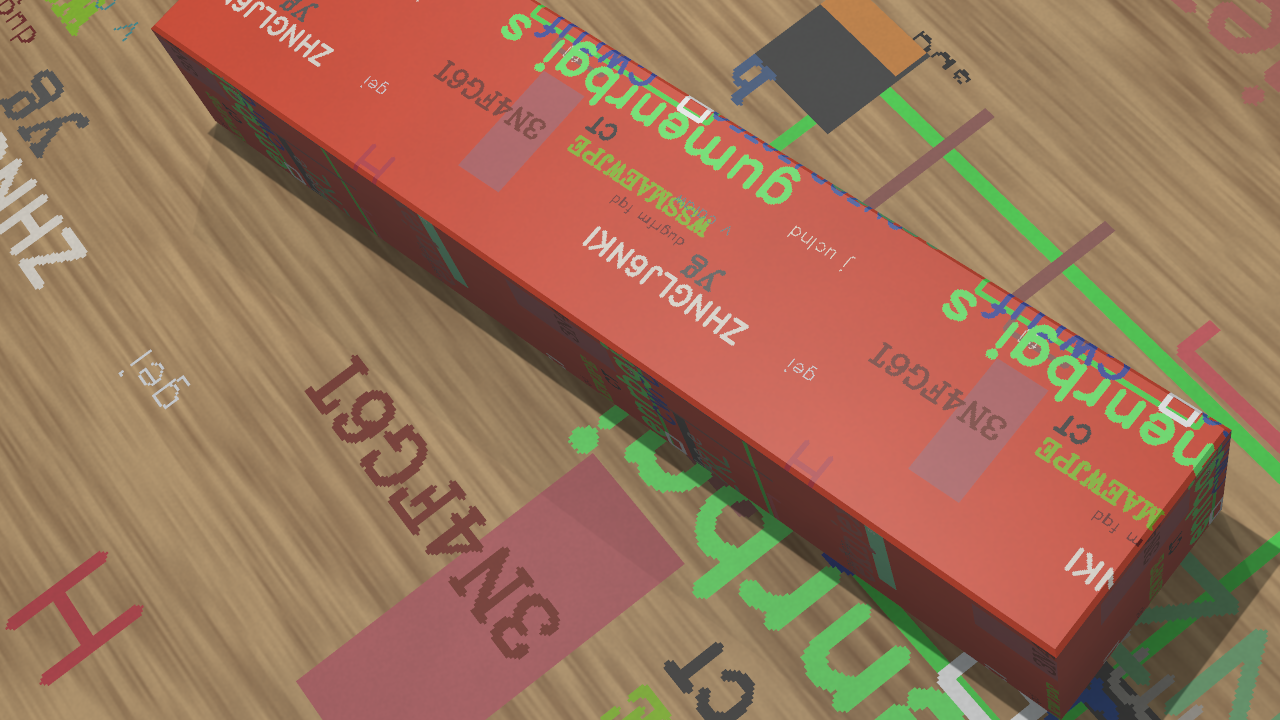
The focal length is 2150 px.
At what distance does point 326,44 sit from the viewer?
1.277 feet

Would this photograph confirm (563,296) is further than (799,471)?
Yes

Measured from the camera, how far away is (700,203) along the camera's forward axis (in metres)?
0.36

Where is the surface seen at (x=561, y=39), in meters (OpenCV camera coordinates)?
(-0.014, -0.057, 0.380)

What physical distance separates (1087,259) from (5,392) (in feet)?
0.67

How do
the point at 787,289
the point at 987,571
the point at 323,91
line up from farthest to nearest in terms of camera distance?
the point at 323,91 > the point at 787,289 > the point at 987,571

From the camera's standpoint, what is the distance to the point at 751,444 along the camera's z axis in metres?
0.34

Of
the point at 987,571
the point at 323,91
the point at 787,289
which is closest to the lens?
the point at 987,571

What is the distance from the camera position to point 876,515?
33.0 cm

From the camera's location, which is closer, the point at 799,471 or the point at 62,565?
the point at 799,471

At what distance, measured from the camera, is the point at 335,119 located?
1.252 feet

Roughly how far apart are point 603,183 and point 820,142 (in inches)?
2.13

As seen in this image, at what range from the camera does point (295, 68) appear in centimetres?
38.8

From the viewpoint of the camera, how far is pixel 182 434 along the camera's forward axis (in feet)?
1.31

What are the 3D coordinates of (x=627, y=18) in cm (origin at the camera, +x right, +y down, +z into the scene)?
(-0.2, -6.7, 42.1)

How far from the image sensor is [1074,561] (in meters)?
0.32

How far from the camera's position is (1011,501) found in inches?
12.85

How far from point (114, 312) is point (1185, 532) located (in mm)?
205

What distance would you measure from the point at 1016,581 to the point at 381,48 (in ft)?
0.49

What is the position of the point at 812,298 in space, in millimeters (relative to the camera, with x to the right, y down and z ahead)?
(28, -10, 348)

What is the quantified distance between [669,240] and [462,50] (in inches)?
2.23

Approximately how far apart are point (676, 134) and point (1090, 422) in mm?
87
